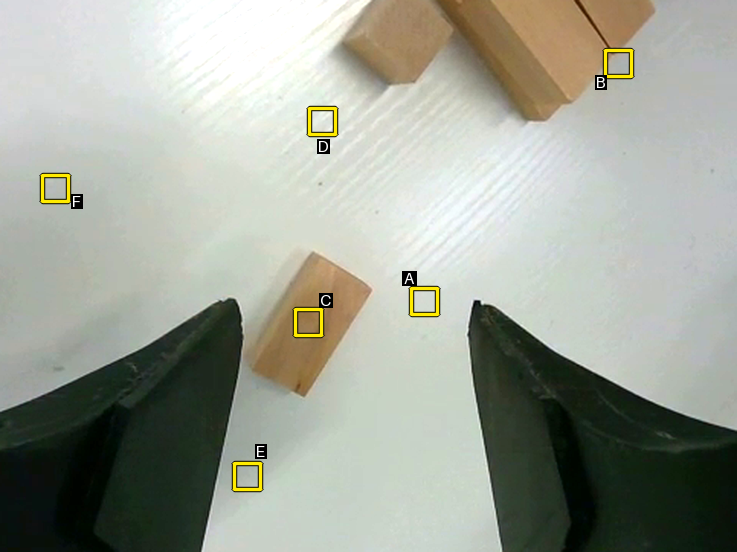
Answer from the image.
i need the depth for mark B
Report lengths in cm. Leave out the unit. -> 25.8
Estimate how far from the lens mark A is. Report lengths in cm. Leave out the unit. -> 25.6
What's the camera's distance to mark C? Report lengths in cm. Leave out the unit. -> 22.8
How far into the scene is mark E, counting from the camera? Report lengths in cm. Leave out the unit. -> 24.9
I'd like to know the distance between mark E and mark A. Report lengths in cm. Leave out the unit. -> 10.3
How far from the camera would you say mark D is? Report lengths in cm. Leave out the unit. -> 22.3
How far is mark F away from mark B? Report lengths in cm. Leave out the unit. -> 23.3
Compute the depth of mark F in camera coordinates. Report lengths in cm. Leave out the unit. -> 19.9
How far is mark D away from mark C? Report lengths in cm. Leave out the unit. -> 7.6
